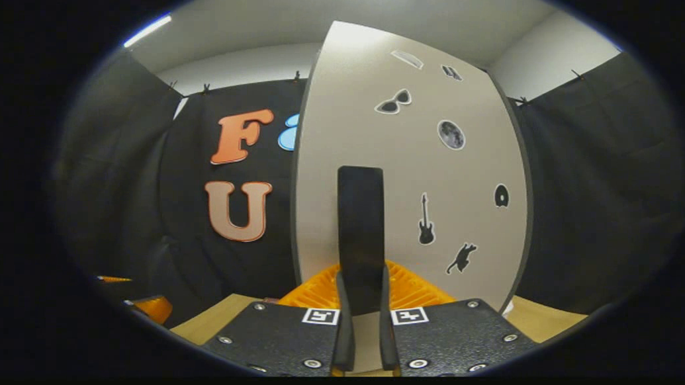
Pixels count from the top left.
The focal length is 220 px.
**Question:** How much distance separates the camera from pixel (241, 171)?
[A] 76.6 cm
[B] 146.0 cm
**Answer:** [A]

**Question:** How much distance separates the camera from pixel (208, 96)?
[A] 191.9 cm
[B] 88.3 cm
[C] 40.7 cm
[D] 18.7 cm
**Answer:** [B]

**Question:** How much distance separates the camera from pixel (196, 126)?
[A] 22.4 cm
[B] 11.7 cm
[C] 82.4 cm
[D] 43.0 cm
**Answer:** [C]

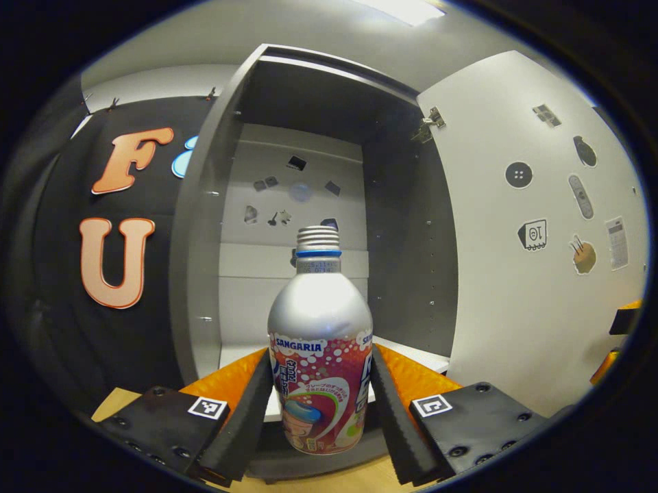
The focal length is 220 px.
**Question:** How much distance separates the camera from pixel (320, 86)?
[A] 122.9 cm
[B] 31.2 cm
[C] 61.9 cm
[D] 15.7 cm
**Answer:** [B]

**Question:** How much distance separates the camera from pixel (303, 315)?
[A] 18.5 cm
[B] 62.1 cm
[C] 33.9 cm
[D] 10.1 cm
**Answer:** [D]

**Question:** How much distance separates the camera from pixel (413, 296)?
[A] 56.8 cm
[B] 38.2 cm
[C] 25.7 cm
**Answer:** [B]

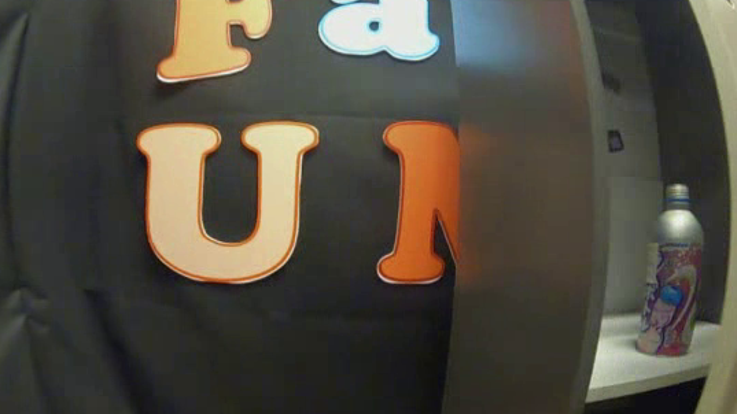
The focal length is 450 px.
**Question:** How much distance separates the camera from pixel (67, 315)?
[A] 63.2 cm
[B] 29.9 cm
**Answer:** [A]

**Question:** How much distance separates the camera from pixel (597, 129)?
[A] 50.1 cm
[B] 28.9 cm
**Answer:** [B]

**Question:** How much distance separates the camera from pixel (614, 77)?
[A] 61.4 cm
[B] 88.4 cm
**Answer:** [A]

